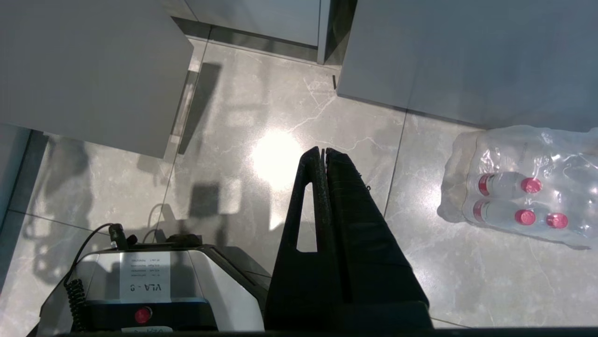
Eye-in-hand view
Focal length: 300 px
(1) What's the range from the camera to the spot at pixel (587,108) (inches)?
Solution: approx. 21.9 inches
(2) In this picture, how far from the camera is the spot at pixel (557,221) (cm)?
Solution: approx. 57.3 centimetres
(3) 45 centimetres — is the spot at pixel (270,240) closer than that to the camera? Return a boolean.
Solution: false
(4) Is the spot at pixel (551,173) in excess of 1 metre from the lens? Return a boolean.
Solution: false
